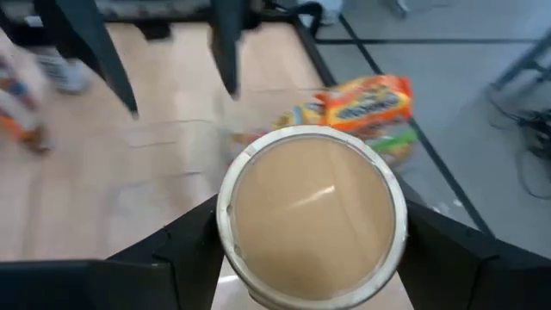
Between the tan-lidded seasoning jar at (311, 214) and pixel (68, 179), what's closest to the camera?
=> tan-lidded seasoning jar at (311, 214)
Looking at this photo, what's the depth of pixel (316, 195) in cm? Just the number.
=> 9.0
What's the range from the camera to pixel (528, 224) in cm? Just the number.
=> 153.2
camera to pixel (332, 285) distance pls
(Unit: cm) Just the number.
=> 7.9
Checking: how far is pixel (339, 102) from my camera right now in cm? Just the number.
=> 39.3
